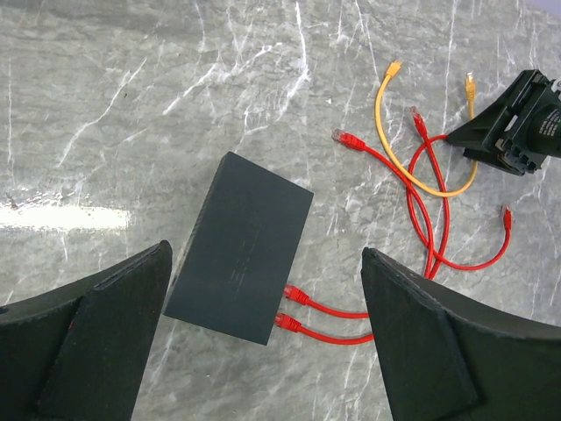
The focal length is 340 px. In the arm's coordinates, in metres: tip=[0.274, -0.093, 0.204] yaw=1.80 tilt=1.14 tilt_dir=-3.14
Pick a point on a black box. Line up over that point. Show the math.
Black box: at (226, 288)
Spot straight below the gripper: (189, 267)
Gap right in the picture ~ 0.035 m
Gap up in the picture ~ -0.018 m
Picture right, in the arm's axes = (cos(yaw), sin(yaw)) = (cos(1.80), sin(1.80)) = (-0.227, 0.974)
Picture up, in the arm's axes = (-sin(yaw), cos(yaw)) = (-0.974, -0.227)
Move = gap right * picture right + gap up * picture up = 0.035 * (-0.227, 0.974) + (-0.018) * (-0.974, -0.227) = (0.010, 0.038) m
Goal = tip + move = (0.274, -0.093) + (0.010, 0.038) = (0.284, -0.055) m
Distance to move = sqrt(0.010**2 + 0.038**2) = 0.039 m
Lined up before the move (within 0.02 m)? 0.039 >= 0.02, so no
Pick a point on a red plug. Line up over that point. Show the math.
Red plug: at (339, 136)
Spot straight below the gripper: (189, 267)
Gap right in the picture ~ 0.165 m
Gap up in the picture ~ 0.158 m
Picture right, in the arm's axes = (cos(yaw), sin(yaw)) = (cos(1.80), sin(1.80)) = (-0.227, 0.974)
Picture up, in the arm's axes = (-sin(yaw), cos(yaw)) = (-0.974, -0.227)
Move = gap right * picture right + gap up * picture up = 0.165 * (-0.227, 0.974) + 0.158 * (-0.974, -0.227) = (-0.191, 0.125) m
Goal = tip + move = (0.274, -0.093) + (-0.191, 0.125) = (0.083, 0.032) m
Distance to move = sqrt((-0.191)**2 + 0.125**2) = 0.228 m
Lined up before the move (within 0.02 m)? 0.228 >= 0.02, so no
